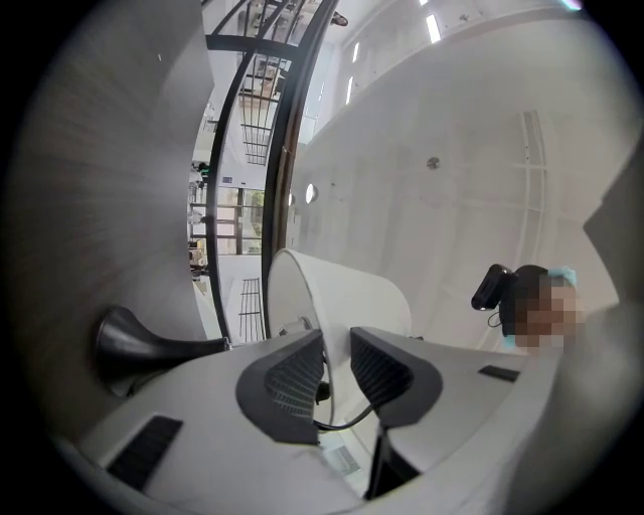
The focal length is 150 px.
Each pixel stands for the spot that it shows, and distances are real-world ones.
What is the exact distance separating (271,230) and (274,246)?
0.177 ft

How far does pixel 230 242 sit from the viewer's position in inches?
225.98

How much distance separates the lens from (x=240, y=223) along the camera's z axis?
19.265 feet

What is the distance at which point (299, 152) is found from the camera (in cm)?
471.2

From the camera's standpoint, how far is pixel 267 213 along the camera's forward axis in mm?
452

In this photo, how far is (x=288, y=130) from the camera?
377 millimetres

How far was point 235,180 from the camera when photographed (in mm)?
5378

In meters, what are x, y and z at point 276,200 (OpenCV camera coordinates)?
(-0.167, -0.168, 0.445)

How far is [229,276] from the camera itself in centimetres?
522.4

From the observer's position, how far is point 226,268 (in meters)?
5.33

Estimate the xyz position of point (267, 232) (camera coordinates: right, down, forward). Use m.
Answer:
(-0.202, -0.070, 0.467)

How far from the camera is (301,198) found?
5.66 metres

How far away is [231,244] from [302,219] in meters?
3.21

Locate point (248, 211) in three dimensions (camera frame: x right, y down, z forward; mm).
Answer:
(-3517, -1843, 5963)
